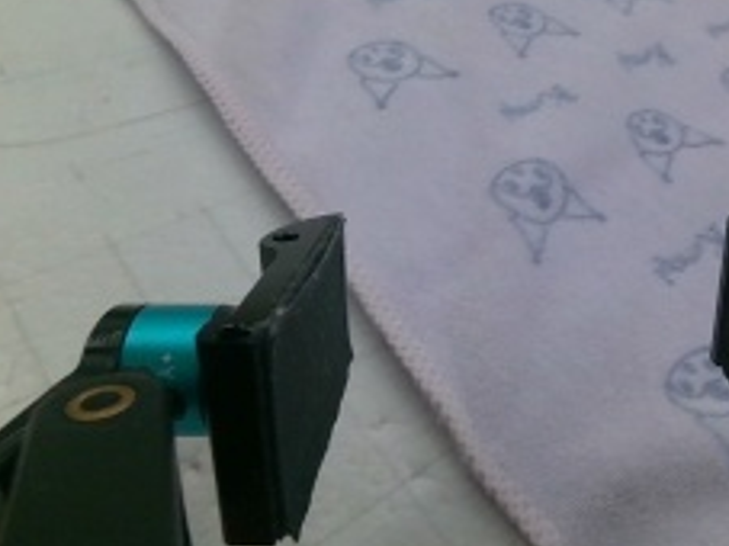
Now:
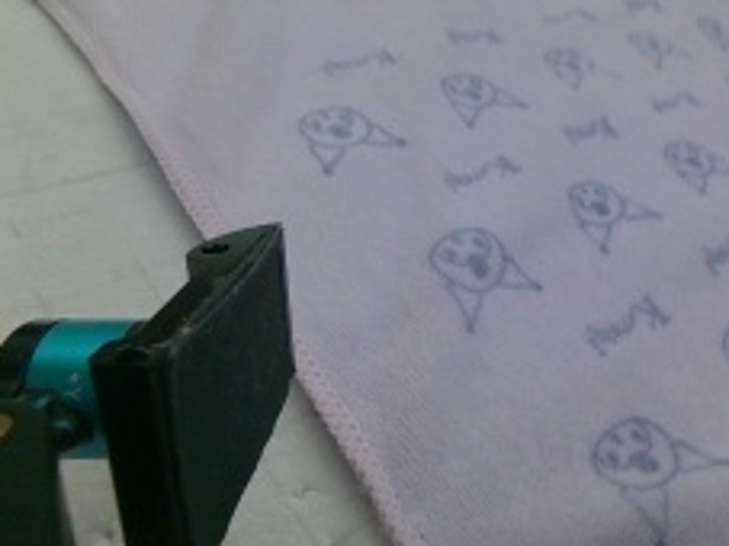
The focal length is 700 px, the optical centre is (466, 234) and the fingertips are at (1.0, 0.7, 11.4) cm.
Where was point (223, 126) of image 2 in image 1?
[273, 63]
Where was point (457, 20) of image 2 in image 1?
out of view
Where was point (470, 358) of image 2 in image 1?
[538, 289]
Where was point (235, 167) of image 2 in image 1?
[288, 103]
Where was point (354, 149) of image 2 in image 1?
[407, 82]
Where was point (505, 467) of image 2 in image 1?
[580, 396]
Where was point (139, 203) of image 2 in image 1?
[197, 143]
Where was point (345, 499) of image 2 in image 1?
[422, 429]
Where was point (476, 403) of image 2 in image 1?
[547, 334]
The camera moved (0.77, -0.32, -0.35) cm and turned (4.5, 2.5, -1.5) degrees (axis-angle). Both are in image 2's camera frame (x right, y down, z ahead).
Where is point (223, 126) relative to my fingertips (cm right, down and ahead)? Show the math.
Match in image 1: (273, 63)
Lens distortion: small
Corrected for the turn = (273, 63) rotated by (-4.5, -2.5, 1.5) degrees = (247, 113)
Disparity in x = 247 - 223 = 24 px
Pixels from centre = 247 - 466 = -219 px
Depth = (focal length * move right - pixels from centre * move ahead) / disparity = (700 * 0.77 - (-219) * (-0.35)) / 24 = (539 - 76.65) / 24 = 462.35 / 24 = 19.3 cm
Right of the camera = (x - centre x) * depth / focal length = (223 - 466) * 19.3 / 700 = -6.7 cm
Down from the camera = (y - centre y) * depth / focal length = (126 - 234) * 19.3 / 700 = -3.0 cm
Offset = (right, down, depth) - fingertips = (-6.7, -3.0, 19.3) - (1.0, 0.7, 11.4) = (-7.7, -3.7, 7.9) cm
Between the fingers? no
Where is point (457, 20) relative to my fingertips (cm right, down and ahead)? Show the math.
Match in image 1: out of view, so can't triangulate
Depth by eye: about 27.2 cm
Right of the camera = (x - centre x) * depth / focal length = (457 - 466) * 27.2 / 700 = -0.3 cm
Down from the camera = (y - centre y) * depth / focal length = (20 - 234) * 27.2 / 700 = -8.3 cm
Offset = (right, down, depth) - fingertips = (-0.3, -8.3, 27.2) - (1.0, 0.7, 11.4) = (-1.3, -9.0, 15.8) cm
Between the fingers? no
